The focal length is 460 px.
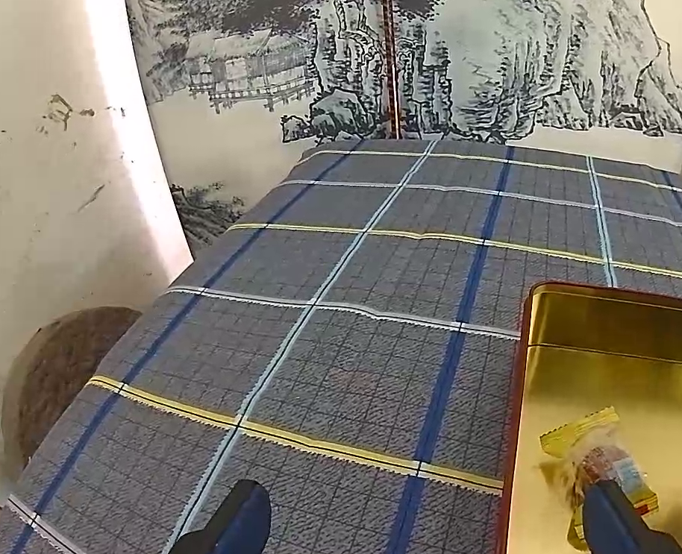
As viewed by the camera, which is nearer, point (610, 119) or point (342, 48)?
point (610, 119)

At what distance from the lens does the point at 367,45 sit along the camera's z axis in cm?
65.9

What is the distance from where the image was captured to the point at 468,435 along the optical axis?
8.33 inches

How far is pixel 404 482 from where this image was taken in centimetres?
19.6

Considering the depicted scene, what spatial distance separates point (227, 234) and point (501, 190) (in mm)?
279

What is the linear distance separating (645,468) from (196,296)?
1.094 feet

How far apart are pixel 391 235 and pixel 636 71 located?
501 mm

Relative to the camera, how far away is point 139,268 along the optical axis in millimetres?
959

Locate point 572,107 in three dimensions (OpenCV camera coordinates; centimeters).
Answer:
(33.6, -27.7, 61.0)

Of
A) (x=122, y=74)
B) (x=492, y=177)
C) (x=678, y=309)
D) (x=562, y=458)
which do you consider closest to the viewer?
(x=562, y=458)

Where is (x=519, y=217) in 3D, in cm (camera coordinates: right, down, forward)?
(16.1, -5.9, 39.9)

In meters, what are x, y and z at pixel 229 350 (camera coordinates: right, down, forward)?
(-0.075, 0.047, 0.298)

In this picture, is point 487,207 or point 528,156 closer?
point 487,207

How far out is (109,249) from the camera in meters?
0.883

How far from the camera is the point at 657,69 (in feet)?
1.719

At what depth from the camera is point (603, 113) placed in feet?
1.957

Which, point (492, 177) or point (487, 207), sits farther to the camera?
point (492, 177)

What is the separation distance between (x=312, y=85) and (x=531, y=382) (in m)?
0.638

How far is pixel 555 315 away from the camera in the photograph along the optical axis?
23.4 cm

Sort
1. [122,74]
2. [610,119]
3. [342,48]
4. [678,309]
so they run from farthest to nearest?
[122,74]
[342,48]
[610,119]
[678,309]

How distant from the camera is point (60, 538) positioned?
7.53 inches

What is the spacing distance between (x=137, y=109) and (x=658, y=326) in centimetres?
94.4

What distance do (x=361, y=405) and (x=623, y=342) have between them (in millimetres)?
156
